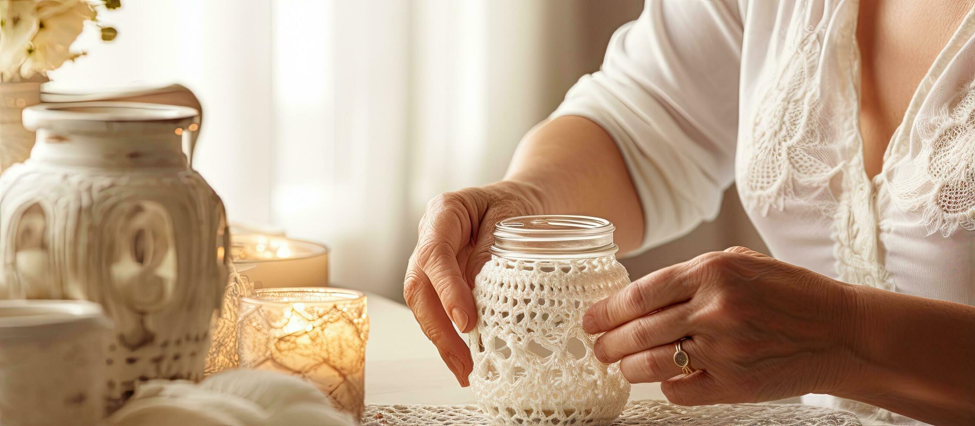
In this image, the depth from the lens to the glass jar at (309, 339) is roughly 746 mm.
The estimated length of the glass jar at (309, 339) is 83 mm.
